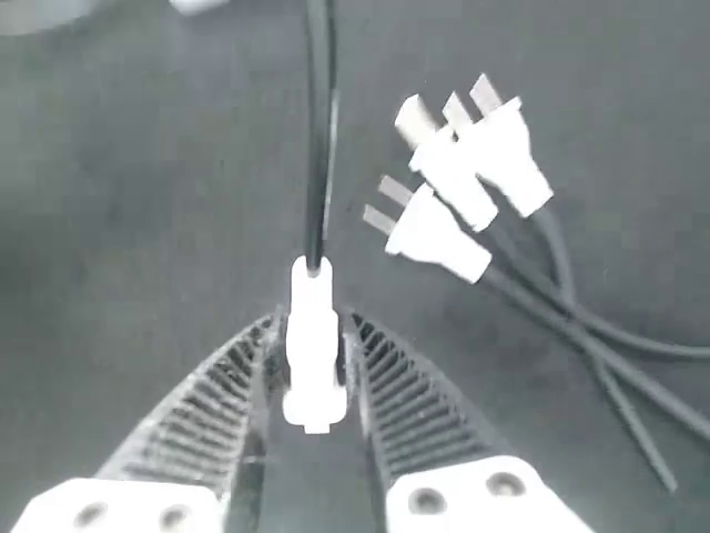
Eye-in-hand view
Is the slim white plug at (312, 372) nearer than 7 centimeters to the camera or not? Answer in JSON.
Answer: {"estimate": false}
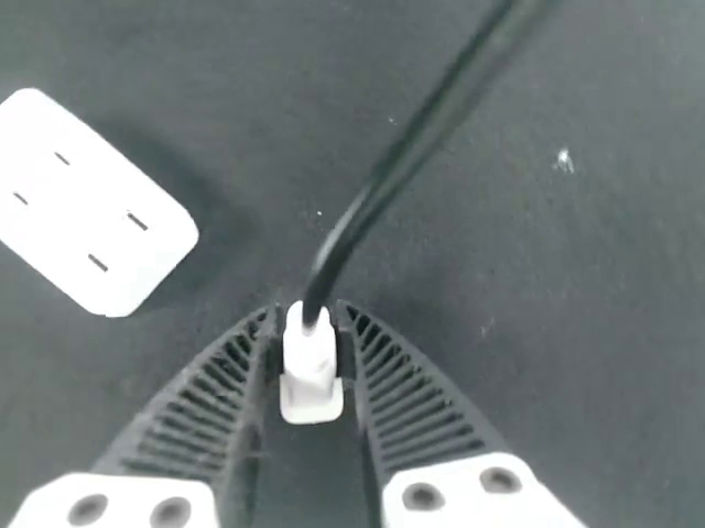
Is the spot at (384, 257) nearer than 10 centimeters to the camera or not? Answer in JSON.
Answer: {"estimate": false}
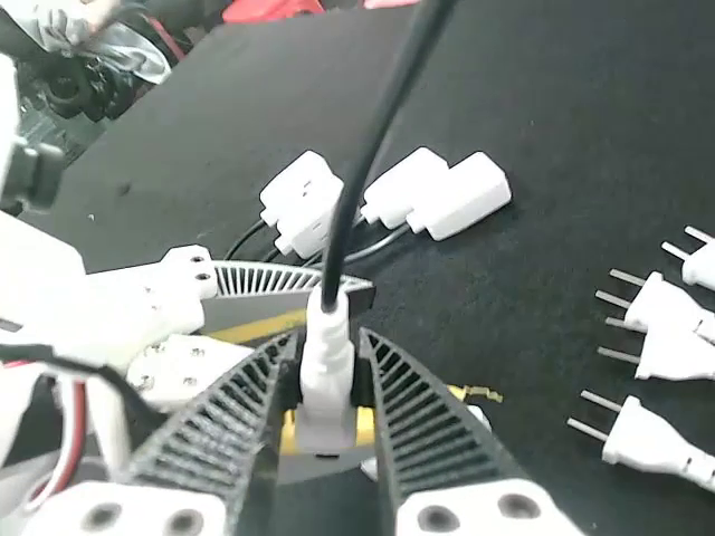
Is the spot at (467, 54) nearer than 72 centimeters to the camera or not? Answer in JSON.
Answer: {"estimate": true}
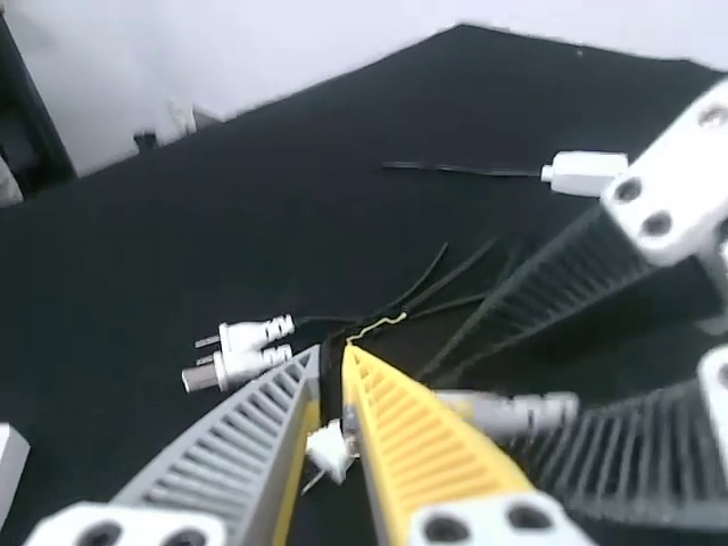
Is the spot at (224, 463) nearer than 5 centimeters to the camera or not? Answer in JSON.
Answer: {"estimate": false}
